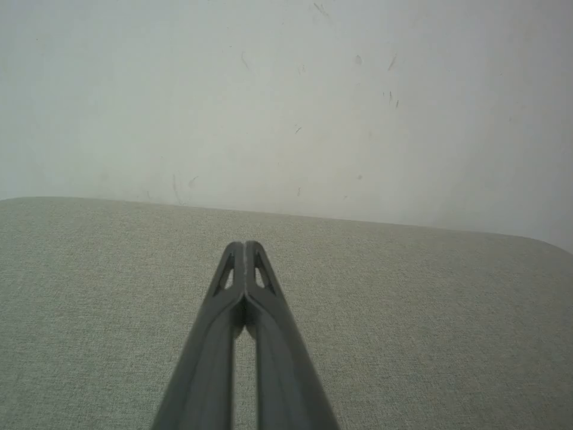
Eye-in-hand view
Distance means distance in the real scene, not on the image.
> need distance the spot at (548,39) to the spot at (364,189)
roughly 417 millimetres
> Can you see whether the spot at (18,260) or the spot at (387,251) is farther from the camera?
The more distant is the spot at (387,251).
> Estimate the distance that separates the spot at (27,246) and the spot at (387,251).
I'd say 441 millimetres.
